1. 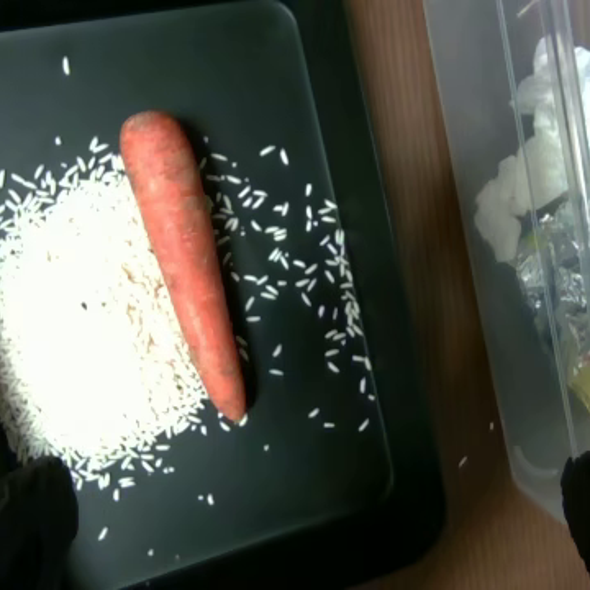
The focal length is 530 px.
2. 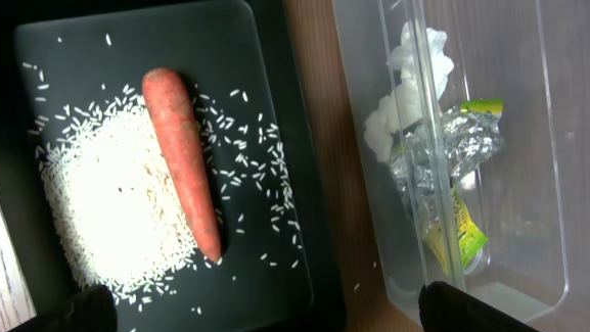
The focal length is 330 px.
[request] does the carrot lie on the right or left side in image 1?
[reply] Left.
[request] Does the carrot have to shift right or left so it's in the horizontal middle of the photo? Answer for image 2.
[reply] Right.
